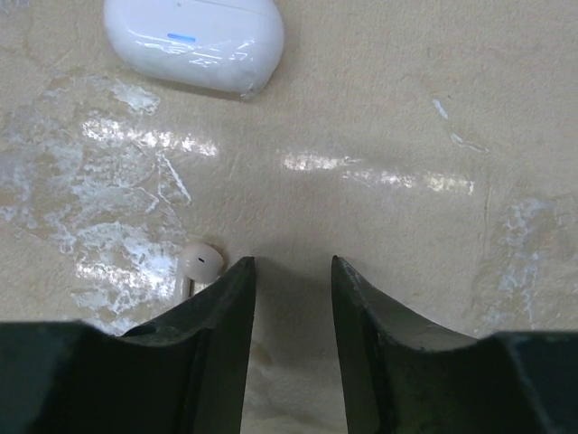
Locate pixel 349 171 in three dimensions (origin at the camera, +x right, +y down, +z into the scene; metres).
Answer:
(0.022, -0.021, 0.150)

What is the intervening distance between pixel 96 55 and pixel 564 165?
0.664 ft

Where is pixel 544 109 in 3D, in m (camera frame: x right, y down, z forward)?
(0.103, -0.047, 0.145)

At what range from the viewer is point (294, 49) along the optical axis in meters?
0.15

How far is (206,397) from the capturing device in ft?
0.22

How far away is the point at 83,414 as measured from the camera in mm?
35

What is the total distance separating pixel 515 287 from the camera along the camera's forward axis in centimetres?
15.1

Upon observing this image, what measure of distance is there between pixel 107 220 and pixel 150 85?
6.1cm

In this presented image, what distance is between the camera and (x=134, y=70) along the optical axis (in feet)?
0.49

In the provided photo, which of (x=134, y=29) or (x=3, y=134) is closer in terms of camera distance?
(x=134, y=29)

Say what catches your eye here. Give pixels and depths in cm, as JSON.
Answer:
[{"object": "loose earbud", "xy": [200, 262], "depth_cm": 15.4}, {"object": "closed glossy white oval case", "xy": [194, 41], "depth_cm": 12.4}]

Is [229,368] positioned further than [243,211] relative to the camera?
No

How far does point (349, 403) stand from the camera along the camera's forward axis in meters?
0.10

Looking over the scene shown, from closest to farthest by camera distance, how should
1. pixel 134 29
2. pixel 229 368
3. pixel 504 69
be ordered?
1. pixel 229 368
2. pixel 134 29
3. pixel 504 69

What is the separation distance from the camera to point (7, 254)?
156 millimetres

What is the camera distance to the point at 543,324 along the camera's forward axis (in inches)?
5.99

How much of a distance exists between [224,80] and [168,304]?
96 mm

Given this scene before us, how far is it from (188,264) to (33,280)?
0.232 ft
